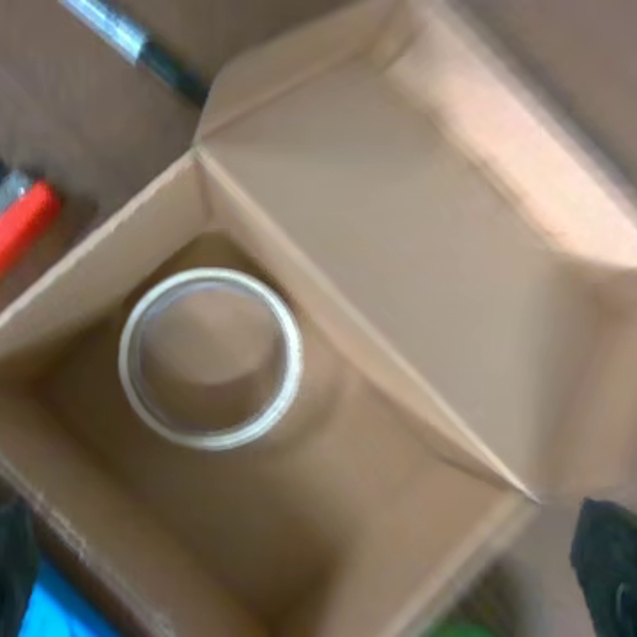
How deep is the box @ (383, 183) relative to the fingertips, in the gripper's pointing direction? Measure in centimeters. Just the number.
17.9
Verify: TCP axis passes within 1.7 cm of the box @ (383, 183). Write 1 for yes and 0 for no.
0
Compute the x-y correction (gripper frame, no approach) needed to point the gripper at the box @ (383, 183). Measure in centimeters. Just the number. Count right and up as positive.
[3.1, 2.0]
